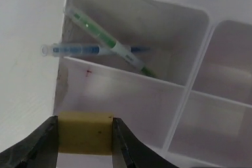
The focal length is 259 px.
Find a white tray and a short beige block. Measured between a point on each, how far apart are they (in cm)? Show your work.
White tray: pixel (194, 13), depth: about 16.2 cm
Short beige block: pixel (85, 134), depth: about 14.3 cm
Difference across the image: about 10.0 cm
Depth difference = 16.2 - 14.3 = 1.9 cm
Total distance = sqrt(difference across the image^2 + depth difference^2) = sqrt(10.0^2 + 1.9^2) = 10.2 cm
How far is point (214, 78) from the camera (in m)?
0.283
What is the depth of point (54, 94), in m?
0.201
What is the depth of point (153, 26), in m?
0.210
